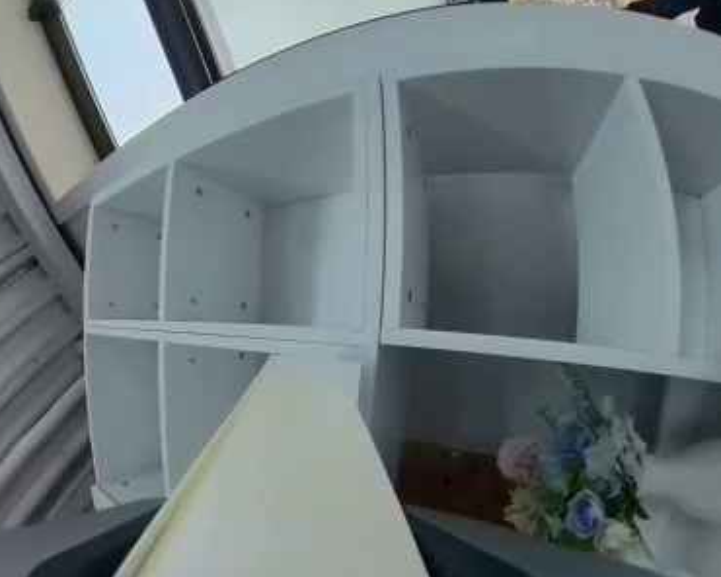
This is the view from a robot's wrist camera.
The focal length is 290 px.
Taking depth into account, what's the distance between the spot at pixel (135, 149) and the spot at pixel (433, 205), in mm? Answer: About 754 mm, straight-line.
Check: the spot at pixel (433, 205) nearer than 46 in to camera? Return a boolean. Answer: true
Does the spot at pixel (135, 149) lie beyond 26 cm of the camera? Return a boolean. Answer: true
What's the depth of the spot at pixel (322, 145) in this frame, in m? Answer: Maybe 0.400 m.
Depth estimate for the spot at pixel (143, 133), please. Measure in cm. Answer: Somewhere near 61.0 cm.
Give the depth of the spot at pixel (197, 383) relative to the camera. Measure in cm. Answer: 41.0 cm.
